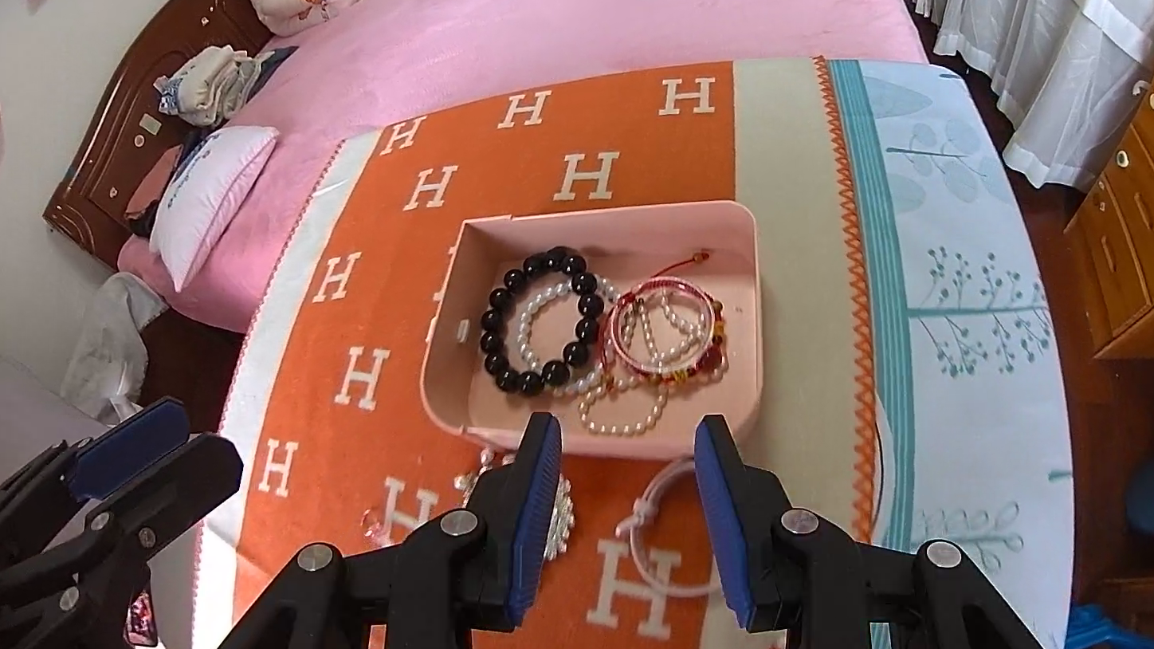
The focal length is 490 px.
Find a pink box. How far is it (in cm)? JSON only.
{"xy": [625, 243], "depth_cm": 29.5}
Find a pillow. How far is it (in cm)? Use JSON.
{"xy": [217, 193], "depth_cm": 72.3}
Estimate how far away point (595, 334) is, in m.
0.28
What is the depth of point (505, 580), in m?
0.07
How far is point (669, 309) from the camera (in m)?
0.28
